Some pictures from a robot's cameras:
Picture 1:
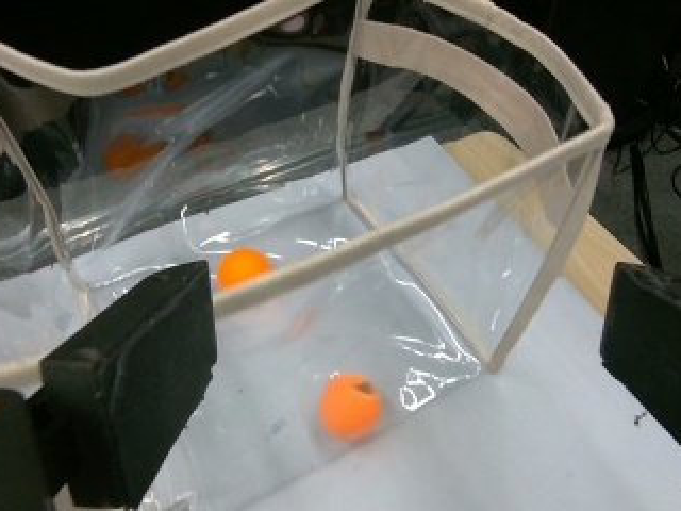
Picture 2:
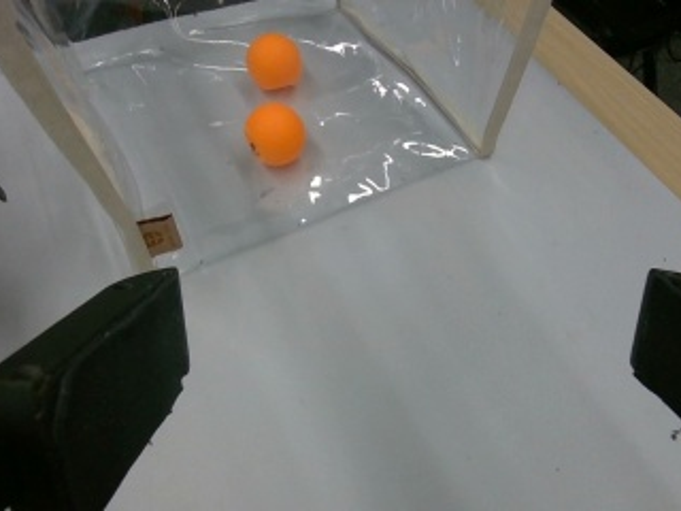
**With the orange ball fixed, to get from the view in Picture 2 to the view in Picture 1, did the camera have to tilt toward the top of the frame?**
Yes.

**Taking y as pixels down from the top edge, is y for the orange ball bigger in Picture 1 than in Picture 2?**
Yes.

